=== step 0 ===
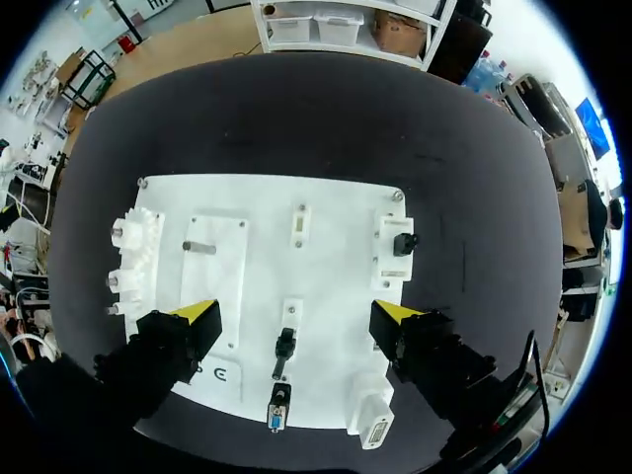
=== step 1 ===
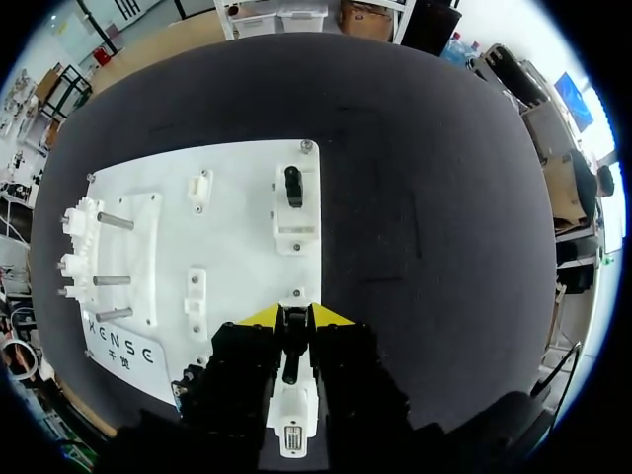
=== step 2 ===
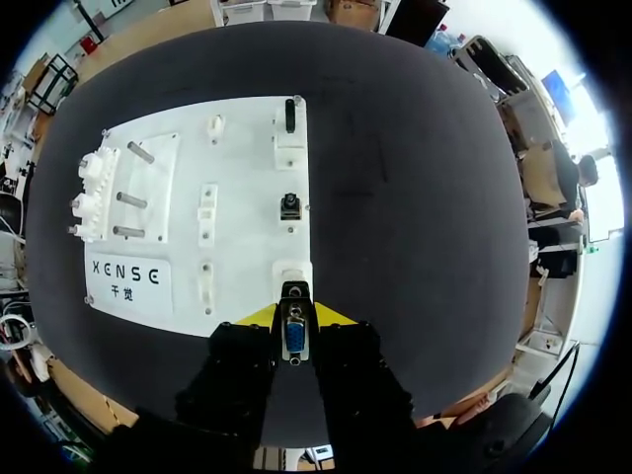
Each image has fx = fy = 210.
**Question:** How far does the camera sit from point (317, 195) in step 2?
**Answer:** The depth of point (317, 195) in step 2 is 20.0 cm.

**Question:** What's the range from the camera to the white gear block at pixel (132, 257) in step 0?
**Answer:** The z-distance from the camera to the white gear block at pixel (132, 257) in step 0 is 15.8 cm.

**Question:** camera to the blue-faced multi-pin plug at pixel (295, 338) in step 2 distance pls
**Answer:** From where the picture was taken, the blue-faced multi-pin plug at pixel (295, 338) in step 2 is about 9.8 cm away.

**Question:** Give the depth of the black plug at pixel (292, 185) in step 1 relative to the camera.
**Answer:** As far as I can tell, the black plug at pixel (292, 185) in step 1 is 10.6 cm from the camera.

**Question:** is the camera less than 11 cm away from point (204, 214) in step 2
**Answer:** No.

